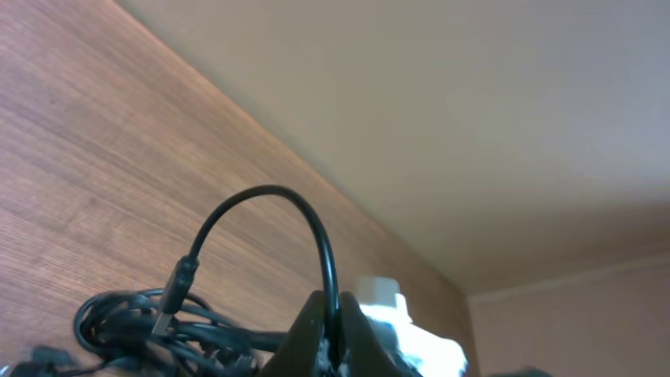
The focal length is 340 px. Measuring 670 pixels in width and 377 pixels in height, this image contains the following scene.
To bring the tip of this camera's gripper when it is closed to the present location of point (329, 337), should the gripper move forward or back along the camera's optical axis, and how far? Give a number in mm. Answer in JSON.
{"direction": "back", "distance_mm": 18}

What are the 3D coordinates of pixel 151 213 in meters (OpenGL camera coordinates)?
(-0.221, -0.028, -0.405)

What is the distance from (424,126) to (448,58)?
0.125 m

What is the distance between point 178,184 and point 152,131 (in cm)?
8.0

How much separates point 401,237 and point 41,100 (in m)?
0.705

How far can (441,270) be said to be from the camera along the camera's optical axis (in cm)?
92.1

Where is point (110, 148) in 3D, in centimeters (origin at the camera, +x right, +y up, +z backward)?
(-26.6, 4.9, -39.8)

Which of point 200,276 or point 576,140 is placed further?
point 576,140

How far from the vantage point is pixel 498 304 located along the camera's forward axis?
933mm

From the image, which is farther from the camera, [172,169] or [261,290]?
[261,290]

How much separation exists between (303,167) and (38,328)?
1.503 feet

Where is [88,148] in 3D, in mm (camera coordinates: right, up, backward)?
(-279, 47, -379)

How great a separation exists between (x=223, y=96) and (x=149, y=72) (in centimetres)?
12.4

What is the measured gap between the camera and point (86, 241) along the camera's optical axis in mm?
342

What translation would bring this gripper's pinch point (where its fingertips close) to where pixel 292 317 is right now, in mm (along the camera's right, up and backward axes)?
(-63, -156, -405)

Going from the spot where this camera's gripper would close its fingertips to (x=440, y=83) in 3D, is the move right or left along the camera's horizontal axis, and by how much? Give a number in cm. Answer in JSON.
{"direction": "right", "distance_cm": 16.7}

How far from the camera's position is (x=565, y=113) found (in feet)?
1.813

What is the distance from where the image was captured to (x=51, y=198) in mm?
334

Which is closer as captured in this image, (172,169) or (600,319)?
(172,169)

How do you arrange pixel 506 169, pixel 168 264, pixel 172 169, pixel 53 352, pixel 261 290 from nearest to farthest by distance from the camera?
1. pixel 53 352
2. pixel 168 264
3. pixel 172 169
4. pixel 261 290
5. pixel 506 169

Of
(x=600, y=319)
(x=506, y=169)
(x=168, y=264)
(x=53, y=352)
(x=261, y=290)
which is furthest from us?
(x=600, y=319)

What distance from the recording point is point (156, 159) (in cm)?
43.8

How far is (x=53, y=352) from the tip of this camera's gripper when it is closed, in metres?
0.329

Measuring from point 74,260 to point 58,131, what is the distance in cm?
14.4

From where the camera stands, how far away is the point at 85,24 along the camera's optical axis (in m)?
0.439

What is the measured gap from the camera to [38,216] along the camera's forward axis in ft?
1.049

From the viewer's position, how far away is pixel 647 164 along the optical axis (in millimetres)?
606
